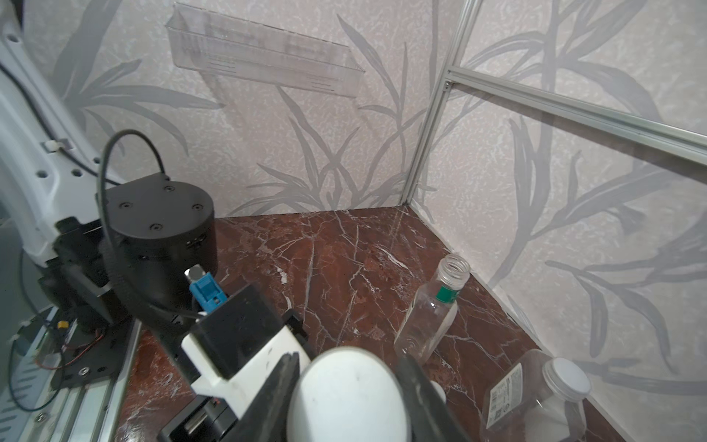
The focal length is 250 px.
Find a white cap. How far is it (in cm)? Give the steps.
Pixel: (565, 378)
Opposite edges: (553, 392), (578, 367)
Size in the image = sqrt((578 - 553)**2 + (392 - 367)**2) = 35 px
True size ~ 4.2 cm
Depth = focal length * true size / size in the image = 250 * 4.2 / 35 = 30.0 cm
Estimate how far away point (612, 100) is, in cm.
41.7
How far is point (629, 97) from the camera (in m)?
0.399
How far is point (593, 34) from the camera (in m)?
0.432
